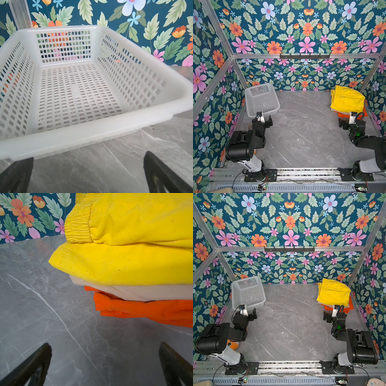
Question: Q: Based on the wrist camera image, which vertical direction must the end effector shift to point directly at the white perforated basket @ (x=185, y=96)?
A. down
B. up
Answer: B

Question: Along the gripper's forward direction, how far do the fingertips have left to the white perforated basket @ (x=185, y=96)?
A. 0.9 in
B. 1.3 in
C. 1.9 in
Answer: C

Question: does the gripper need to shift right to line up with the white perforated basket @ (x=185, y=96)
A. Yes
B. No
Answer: A

